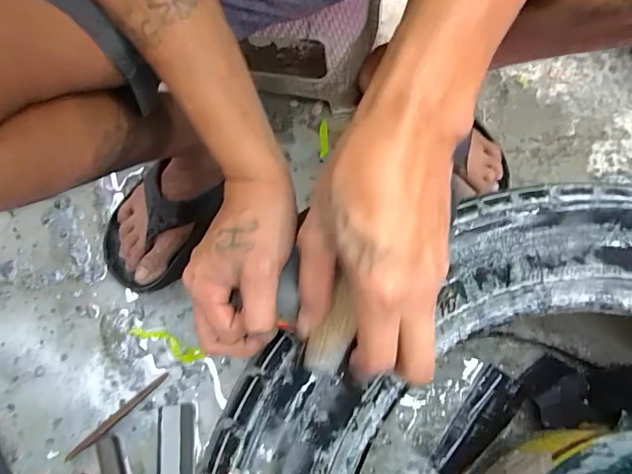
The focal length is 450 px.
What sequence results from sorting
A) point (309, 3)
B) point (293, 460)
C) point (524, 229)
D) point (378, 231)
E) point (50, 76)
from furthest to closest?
point (309, 3)
point (524, 229)
point (293, 460)
point (50, 76)
point (378, 231)

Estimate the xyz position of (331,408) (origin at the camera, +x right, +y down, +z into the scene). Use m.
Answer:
(0.010, 0.119, 0.300)

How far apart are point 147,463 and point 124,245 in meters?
0.26

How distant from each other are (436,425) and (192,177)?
394mm

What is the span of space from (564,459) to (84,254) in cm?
55.1

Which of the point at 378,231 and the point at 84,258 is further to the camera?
the point at 84,258

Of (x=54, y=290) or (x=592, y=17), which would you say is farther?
(x=54, y=290)

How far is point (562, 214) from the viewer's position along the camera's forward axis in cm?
34.6

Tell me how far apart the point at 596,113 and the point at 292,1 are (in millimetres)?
492

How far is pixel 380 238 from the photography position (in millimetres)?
212

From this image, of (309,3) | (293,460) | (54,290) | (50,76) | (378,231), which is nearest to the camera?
(378,231)

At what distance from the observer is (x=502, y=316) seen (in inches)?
13.53

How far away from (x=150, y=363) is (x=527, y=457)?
41.0 centimetres

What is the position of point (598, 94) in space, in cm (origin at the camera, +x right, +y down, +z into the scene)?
(39.9, -19.9, 66.6)

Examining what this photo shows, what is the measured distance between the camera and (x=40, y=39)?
0.771 feet

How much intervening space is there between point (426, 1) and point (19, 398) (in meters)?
0.58

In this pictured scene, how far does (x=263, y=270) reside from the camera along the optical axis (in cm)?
26.6

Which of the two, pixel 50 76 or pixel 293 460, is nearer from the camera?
pixel 50 76

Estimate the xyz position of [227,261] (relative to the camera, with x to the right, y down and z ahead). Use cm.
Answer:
(-5.6, 1.6, 27.7)

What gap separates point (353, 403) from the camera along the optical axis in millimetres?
306

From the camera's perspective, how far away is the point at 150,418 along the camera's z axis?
50.3 centimetres

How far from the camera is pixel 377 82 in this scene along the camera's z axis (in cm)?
22.5

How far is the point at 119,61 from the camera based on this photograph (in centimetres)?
28.8
